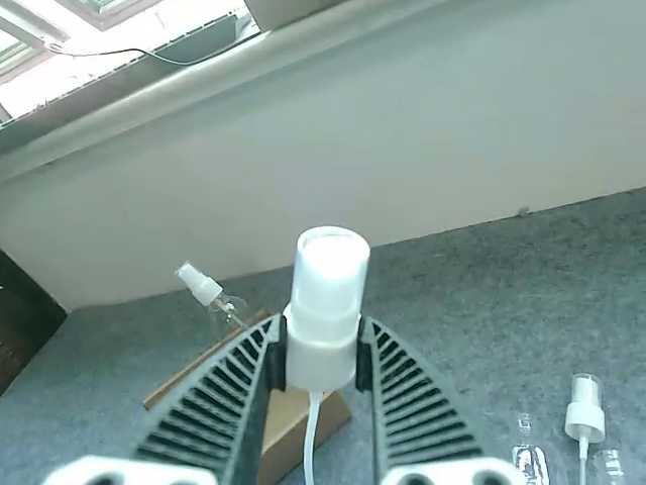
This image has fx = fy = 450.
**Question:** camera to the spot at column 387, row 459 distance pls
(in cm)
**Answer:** Depth: 8 centimeters.

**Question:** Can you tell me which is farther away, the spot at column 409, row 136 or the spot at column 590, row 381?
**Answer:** The spot at column 409, row 136 is further.

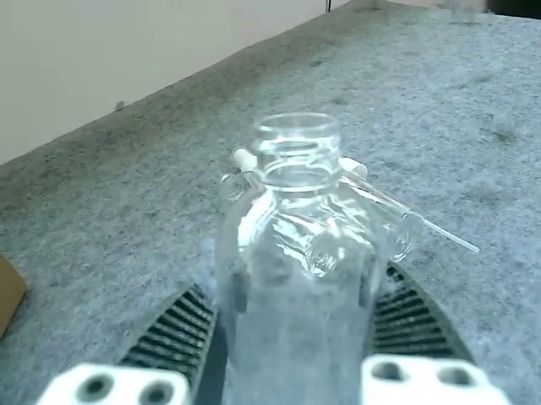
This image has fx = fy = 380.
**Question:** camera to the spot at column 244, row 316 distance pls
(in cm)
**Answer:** Depth: 10 centimeters.

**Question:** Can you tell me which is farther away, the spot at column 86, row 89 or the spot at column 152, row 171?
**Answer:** The spot at column 86, row 89 is further.

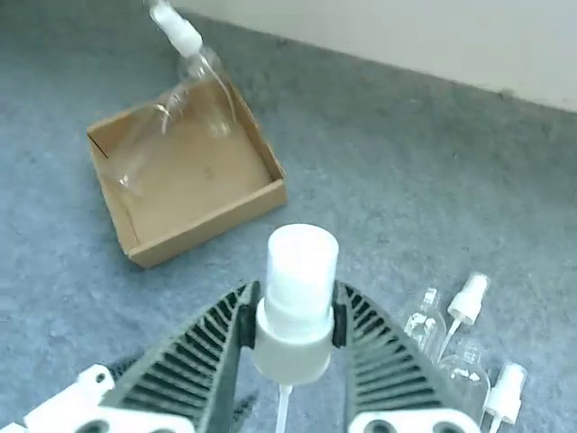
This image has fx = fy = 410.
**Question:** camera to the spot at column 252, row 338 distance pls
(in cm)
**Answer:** Depth: 12 centimeters.

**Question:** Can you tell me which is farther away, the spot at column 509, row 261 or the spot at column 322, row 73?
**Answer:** The spot at column 322, row 73 is further.

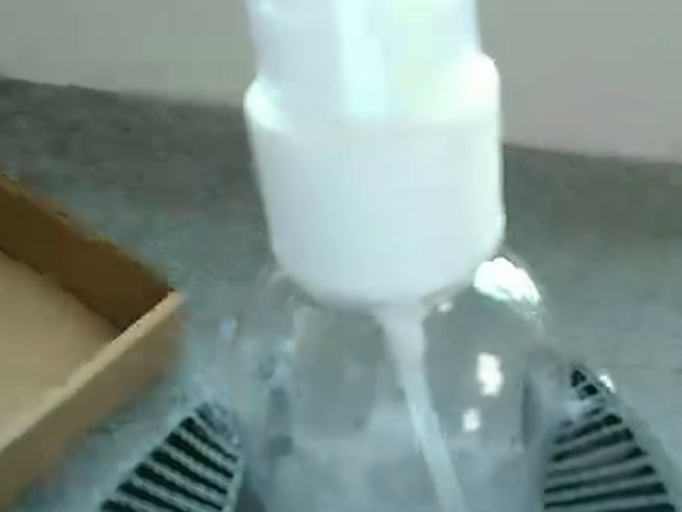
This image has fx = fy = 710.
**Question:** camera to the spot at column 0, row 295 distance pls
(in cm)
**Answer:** Depth: 29 centimeters.

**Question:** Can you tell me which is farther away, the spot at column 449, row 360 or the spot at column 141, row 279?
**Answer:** The spot at column 141, row 279 is further.

